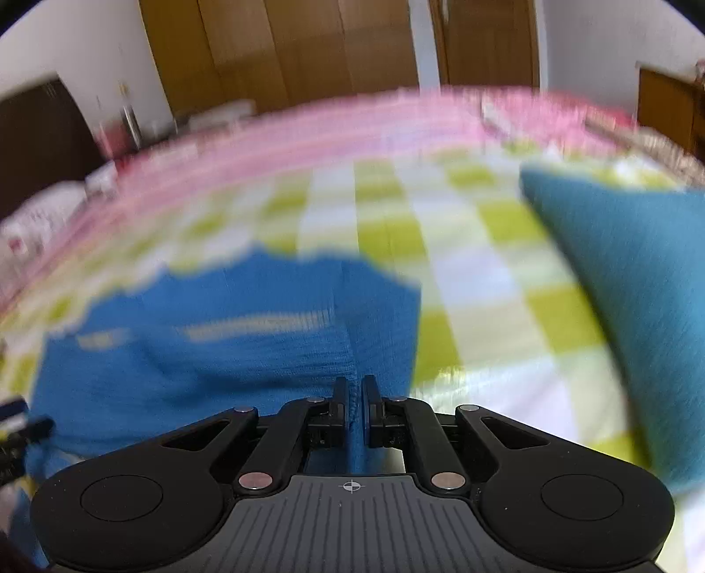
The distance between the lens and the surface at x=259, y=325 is 212mm.
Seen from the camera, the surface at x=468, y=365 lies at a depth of 175mm.
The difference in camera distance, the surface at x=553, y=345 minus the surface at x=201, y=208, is -261mm.
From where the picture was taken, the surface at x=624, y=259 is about 147mm away.
